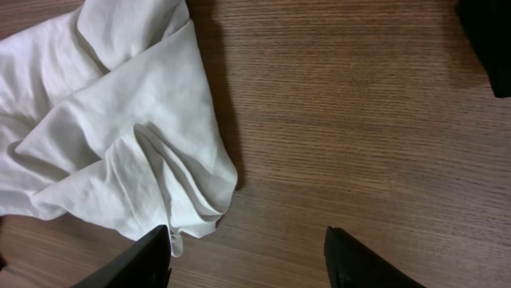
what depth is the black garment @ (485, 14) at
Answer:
~13.0 centimeters.
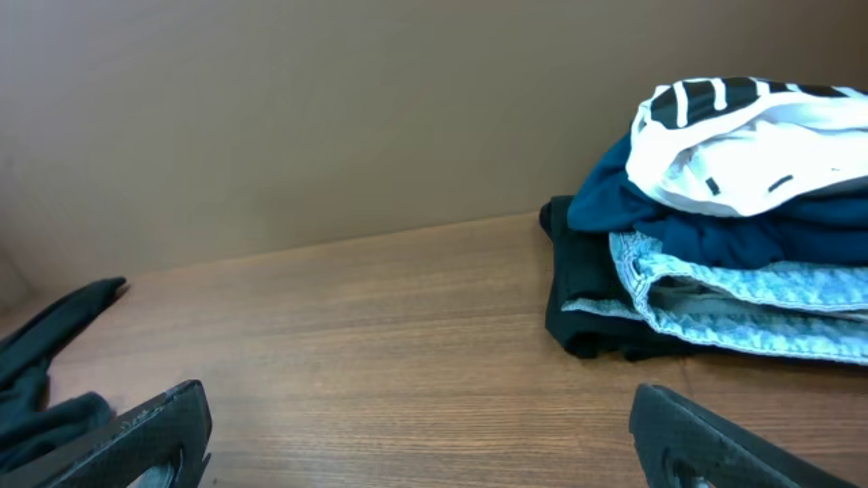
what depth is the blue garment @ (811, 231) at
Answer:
~31.0 centimeters.
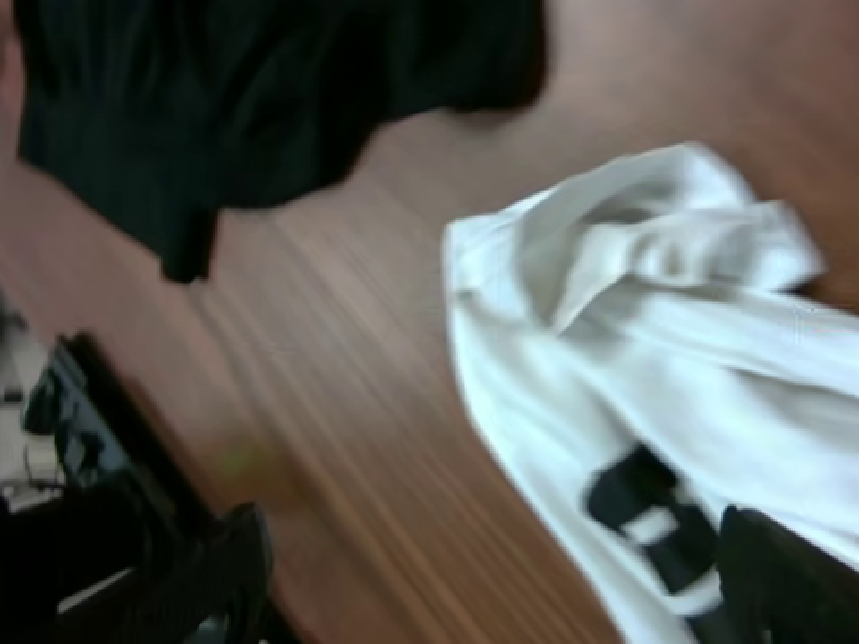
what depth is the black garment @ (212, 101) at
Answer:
~33.3 centimeters.
